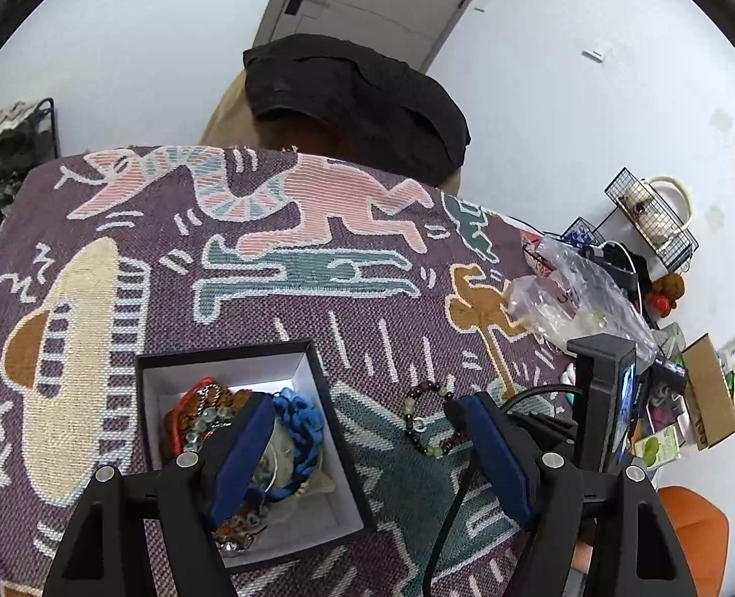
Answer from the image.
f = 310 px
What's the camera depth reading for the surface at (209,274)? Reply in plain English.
Relative to the camera, the surface at (209,274) sits at a depth of 24.1 cm.
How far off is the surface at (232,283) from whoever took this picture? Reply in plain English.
The distance between the lens and the surface at (232,283) is 24.5 cm.
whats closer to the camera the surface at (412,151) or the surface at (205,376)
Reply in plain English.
Of the surface at (412,151) and the surface at (205,376), the lower depth value goes to the surface at (205,376).
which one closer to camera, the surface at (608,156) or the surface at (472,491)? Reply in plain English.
In this photo, of the surface at (608,156) and the surface at (472,491), the one closer to the camera is the surface at (472,491).
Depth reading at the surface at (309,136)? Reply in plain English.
The surface at (309,136) is at a depth of 51.1 cm.
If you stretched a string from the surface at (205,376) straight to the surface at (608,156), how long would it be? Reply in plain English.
The distance from the surface at (205,376) to the surface at (608,156) is 106.2 cm.
